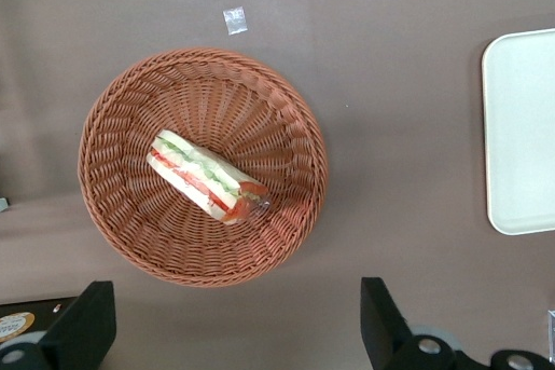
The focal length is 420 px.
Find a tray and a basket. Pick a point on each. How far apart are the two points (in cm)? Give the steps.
Tray: pixel (553, 138), depth: about 54.1 cm
Basket: pixel (198, 272), depth: about 52.9 cm
Offset across the image: about 49.0 cm
Depth offset = 54.1 - 52.9 = 1.2 cm
Distance = sqrt(offset across the image^2 + depth offset^2) = sqrt(49.0^2 + 1.2^2) = 49.0 cm
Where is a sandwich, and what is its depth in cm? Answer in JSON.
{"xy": [205, 177], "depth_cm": 45.2}
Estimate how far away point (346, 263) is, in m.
0.574
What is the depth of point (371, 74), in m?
0.532
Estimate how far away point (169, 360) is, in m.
0.601
